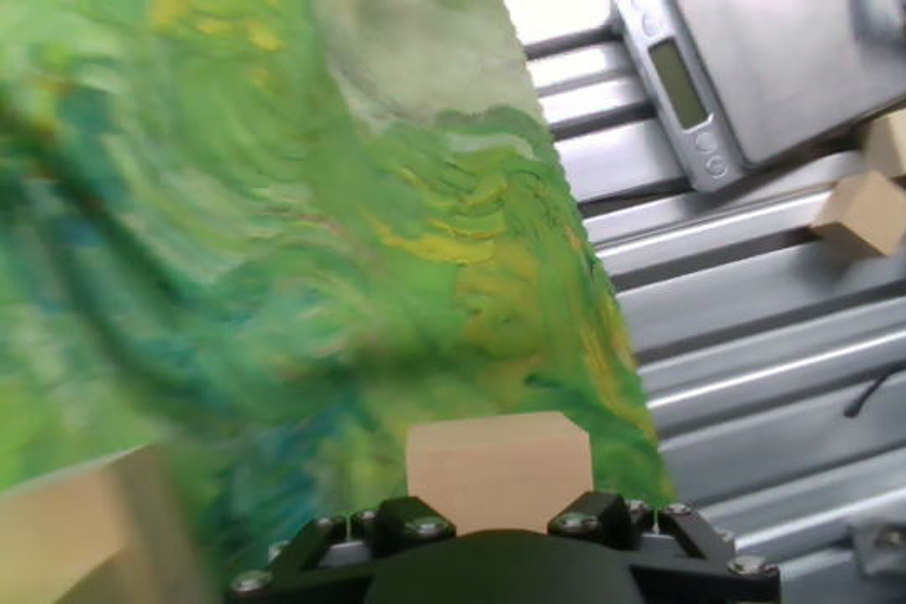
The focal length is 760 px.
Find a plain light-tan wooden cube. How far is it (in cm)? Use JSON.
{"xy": [866, 217], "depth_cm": 35.7}
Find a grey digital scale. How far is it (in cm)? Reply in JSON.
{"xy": [765, 69], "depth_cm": 35.7}
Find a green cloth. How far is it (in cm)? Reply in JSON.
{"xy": [287, 270], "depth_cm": 35.3}
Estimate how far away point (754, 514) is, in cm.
38.4
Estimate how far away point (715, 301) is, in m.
0.380
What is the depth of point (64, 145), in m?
0.338
